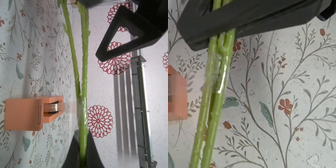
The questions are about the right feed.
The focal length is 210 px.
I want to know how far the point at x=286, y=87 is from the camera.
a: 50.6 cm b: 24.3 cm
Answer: b
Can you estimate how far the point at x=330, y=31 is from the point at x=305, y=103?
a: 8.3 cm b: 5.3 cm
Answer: a
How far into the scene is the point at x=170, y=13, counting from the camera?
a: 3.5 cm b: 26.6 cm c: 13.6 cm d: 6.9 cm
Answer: b
